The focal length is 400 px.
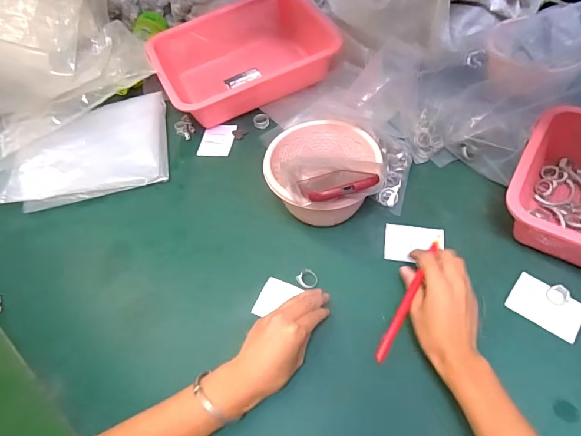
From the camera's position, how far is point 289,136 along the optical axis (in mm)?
555

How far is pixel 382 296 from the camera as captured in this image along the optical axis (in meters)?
0.493

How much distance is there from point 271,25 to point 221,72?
140 millimetres

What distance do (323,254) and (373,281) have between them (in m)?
0.074

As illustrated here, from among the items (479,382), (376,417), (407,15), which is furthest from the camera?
(407,15)

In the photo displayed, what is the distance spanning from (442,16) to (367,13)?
0.404 feet

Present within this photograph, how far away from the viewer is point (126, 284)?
521 mm

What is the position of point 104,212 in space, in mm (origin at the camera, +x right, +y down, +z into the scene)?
(-275, -8, 591)

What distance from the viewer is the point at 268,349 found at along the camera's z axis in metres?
0.401

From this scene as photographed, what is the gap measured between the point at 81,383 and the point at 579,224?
0.646 m

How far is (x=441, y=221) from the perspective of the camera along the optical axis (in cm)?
54.8

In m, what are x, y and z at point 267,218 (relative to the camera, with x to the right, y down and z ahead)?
(-0.033, 0.000, 0.562)

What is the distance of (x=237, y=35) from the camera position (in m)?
0.801

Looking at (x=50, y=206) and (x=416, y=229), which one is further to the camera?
(x=50, y=206)

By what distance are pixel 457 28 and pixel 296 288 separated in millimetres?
522

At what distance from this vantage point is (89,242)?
0.556 meters

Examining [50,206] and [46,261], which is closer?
[46,261]

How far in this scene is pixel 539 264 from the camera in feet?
1.633

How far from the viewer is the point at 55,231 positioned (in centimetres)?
57.0

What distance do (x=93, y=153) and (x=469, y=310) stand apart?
0.595 meters

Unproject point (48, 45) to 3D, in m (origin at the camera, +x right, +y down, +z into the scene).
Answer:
(-0.427, -0.305, 0.704)

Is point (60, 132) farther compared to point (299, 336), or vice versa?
point (60, 132)

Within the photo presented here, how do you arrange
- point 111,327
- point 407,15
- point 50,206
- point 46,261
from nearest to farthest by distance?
point 111,327 < point 46,261 < point 50,206 < point 407,15
